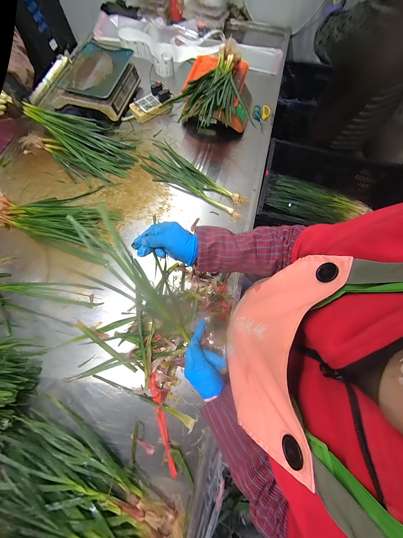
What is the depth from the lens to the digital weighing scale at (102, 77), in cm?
80.3
